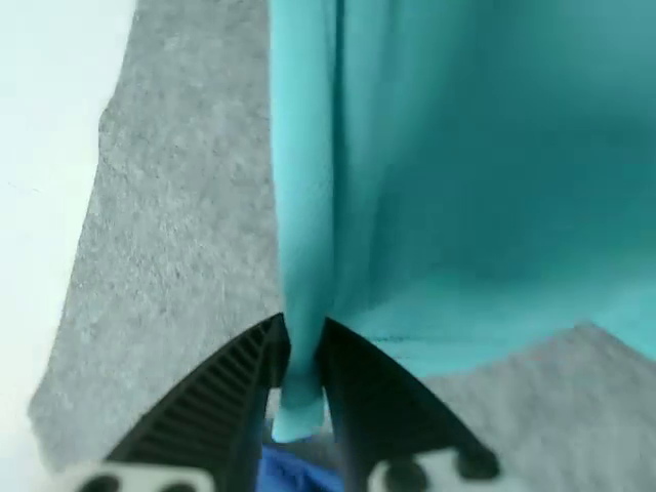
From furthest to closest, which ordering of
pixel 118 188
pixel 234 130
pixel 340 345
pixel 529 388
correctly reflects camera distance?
pixel 118 188
pixel 234 130
pixel 529 388
pixel 340 345

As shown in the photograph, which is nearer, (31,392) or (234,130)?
(234,130)

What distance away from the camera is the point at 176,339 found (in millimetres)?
352

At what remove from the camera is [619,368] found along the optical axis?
18.8 cm

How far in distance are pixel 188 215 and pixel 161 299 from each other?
0.076 metres

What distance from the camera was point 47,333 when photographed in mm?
464

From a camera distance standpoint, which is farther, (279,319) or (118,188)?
(118,188)

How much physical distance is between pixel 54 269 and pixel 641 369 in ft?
1.469

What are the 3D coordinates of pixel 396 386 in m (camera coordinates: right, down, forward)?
(0.015, 0.031, 0.102)

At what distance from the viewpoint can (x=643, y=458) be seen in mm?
186

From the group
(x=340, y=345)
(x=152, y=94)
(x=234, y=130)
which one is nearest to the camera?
(x=340, y=345)

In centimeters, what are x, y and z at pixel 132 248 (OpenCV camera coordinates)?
(-15.6, 0.1, 37.2)

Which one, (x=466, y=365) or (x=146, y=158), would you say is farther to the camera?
(x=146, y=158)

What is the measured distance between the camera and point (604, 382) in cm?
19.1

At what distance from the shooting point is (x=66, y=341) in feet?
1.496

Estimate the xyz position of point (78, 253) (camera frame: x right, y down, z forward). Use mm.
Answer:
(-226, 6, 423)

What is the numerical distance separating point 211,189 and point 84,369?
25.2cm

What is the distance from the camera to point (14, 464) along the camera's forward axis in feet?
1.766

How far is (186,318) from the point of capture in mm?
344

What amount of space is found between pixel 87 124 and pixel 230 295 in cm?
19.1

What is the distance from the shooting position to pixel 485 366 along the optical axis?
217mm

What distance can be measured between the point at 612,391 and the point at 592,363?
0.042 feet

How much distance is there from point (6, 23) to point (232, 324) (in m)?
0.250
